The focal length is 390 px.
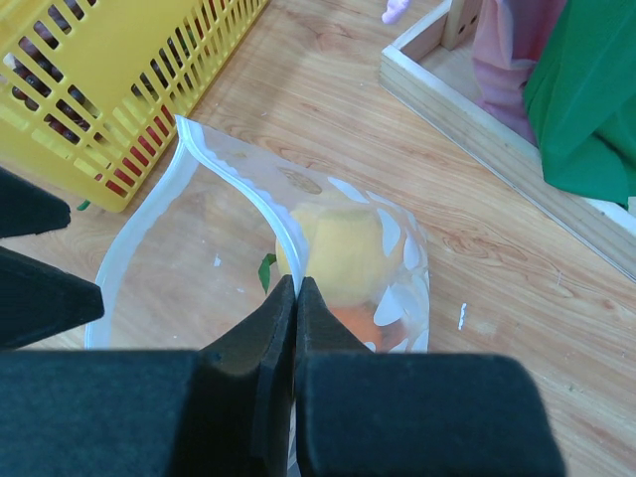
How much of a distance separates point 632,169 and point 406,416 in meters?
0.466

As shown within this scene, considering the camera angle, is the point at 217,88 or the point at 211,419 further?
the point at 217,88

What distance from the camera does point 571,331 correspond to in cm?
35.5

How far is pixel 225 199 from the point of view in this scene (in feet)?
1.433

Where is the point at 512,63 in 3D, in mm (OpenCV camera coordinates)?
(164, -143, 317)

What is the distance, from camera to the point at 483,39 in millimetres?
311

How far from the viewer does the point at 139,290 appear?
40.7cm

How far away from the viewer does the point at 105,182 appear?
38.5 cm

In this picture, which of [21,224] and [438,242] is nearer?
[21,224]

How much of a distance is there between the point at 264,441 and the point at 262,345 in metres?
0.023

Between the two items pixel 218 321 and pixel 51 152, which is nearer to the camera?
pixel 51 152

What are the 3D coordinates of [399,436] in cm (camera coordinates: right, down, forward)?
(0.6, 1.5, 2.9)

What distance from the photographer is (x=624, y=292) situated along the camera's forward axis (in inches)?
14.28

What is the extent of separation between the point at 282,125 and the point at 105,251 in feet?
0.814

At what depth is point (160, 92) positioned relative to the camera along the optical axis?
40.6cm

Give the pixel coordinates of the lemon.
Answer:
(333,247)

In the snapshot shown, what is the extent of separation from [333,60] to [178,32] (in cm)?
19.0

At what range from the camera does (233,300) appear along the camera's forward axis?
39.4 cm
